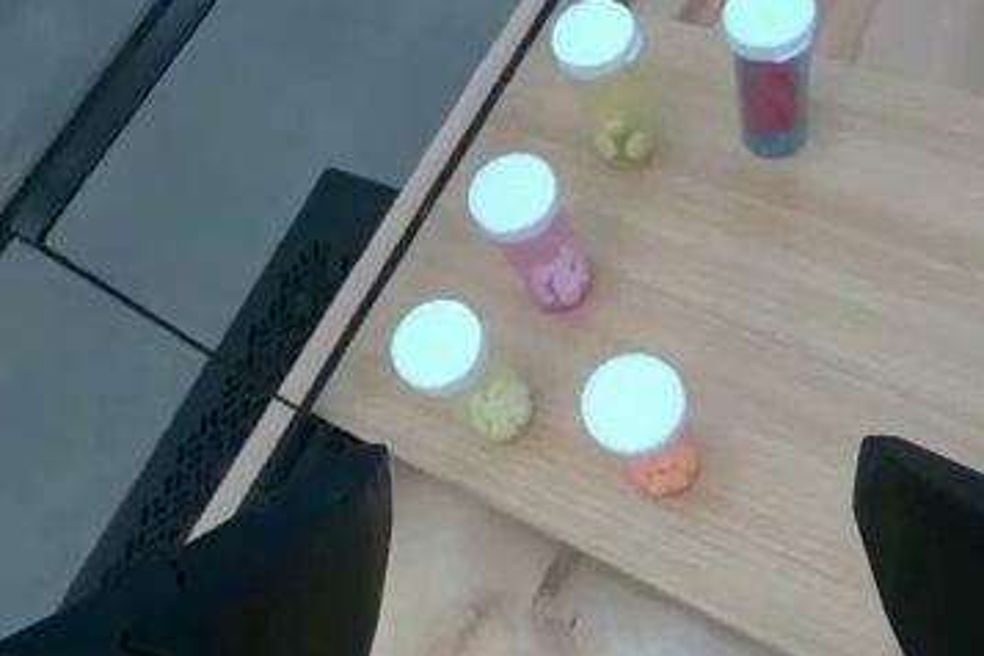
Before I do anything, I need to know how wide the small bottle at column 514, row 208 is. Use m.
Roughly 0.021 m.
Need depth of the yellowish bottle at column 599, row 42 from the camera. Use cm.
Maybe 27.3 cm.
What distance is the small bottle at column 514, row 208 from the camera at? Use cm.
Approximately 25.6 cm.
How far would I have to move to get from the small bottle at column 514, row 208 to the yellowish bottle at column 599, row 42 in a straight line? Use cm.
6.1 cm
